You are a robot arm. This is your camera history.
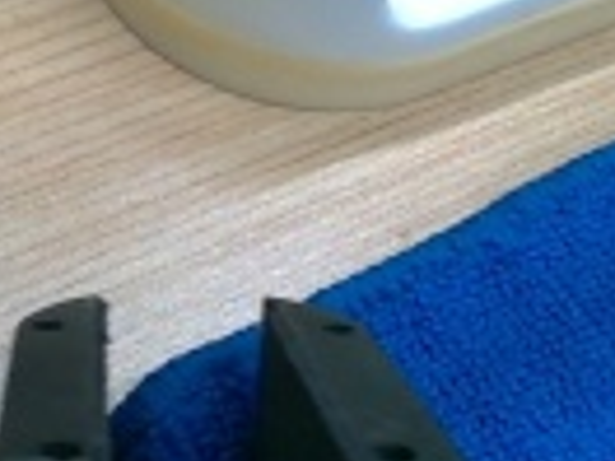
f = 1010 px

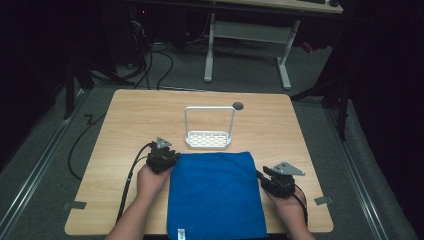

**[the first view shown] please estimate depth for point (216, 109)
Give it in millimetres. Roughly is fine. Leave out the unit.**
145

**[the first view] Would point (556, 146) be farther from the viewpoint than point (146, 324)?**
Yes

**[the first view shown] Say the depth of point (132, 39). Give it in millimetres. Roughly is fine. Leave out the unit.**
149

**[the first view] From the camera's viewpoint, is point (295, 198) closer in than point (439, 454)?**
No

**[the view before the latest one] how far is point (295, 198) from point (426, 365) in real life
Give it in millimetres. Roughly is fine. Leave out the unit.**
40

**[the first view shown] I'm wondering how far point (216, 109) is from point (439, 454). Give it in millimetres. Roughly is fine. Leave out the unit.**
79

